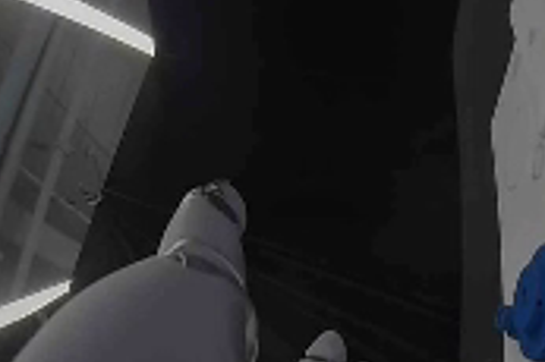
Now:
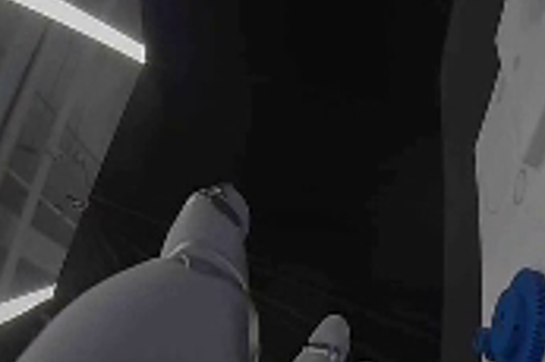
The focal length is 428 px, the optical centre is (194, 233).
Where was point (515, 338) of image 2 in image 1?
[538, 313]
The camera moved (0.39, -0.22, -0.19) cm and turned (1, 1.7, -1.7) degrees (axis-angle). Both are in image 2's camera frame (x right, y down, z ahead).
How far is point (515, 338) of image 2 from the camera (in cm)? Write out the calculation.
Match in image 1: (538, 313)
Lens distortion: too large to triangulate
Depth by eye ≈ 17.7 cm
